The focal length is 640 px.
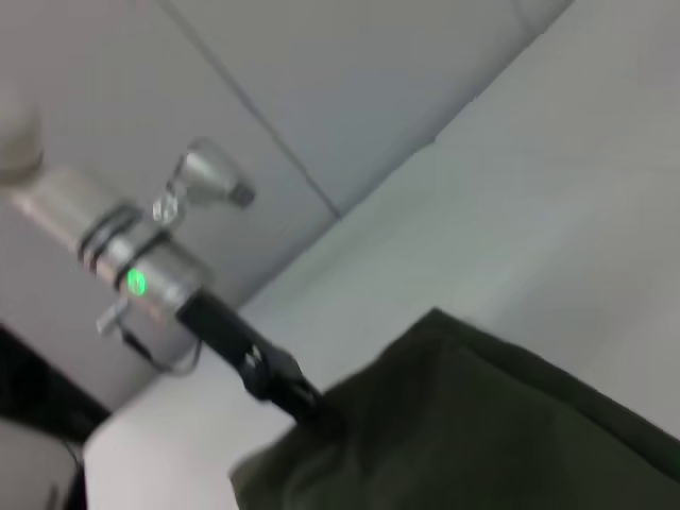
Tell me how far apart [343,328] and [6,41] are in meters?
0.477

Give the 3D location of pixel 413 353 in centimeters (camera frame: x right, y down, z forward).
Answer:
(5.7, 8.1, 54.3)

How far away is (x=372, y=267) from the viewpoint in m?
0.716

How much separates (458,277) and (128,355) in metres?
0.458

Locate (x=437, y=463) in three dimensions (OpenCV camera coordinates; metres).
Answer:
(0.062, 0.141, 0.443)

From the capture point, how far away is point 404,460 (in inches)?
18.15

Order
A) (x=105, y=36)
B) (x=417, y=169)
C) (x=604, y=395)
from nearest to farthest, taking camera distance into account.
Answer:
(x=604, y=395) → (x=105, y=36) → (x=417, y=169)

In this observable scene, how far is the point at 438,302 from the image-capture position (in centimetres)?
58.9

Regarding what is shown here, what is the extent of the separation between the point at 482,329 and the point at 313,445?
16.6cm

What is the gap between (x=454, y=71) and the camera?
2.965 feet

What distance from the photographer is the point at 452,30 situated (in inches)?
35.00

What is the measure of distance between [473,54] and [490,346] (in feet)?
1.790

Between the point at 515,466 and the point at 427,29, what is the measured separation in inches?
25.33

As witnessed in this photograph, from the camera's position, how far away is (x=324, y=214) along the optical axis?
876 millimetres

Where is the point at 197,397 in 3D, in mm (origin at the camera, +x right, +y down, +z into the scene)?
(-169, 159, 733)

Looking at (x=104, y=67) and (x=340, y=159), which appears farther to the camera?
(x=340, y=159)

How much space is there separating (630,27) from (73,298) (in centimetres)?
73.6

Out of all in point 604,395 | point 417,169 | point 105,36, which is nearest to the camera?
point 604,395

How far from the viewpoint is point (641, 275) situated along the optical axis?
18.32 inches

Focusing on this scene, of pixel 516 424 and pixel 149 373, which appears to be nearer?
pixel 516 424

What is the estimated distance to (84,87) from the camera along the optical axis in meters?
0.737

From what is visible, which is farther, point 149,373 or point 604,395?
point 149,373

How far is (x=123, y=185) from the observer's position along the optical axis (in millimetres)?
775
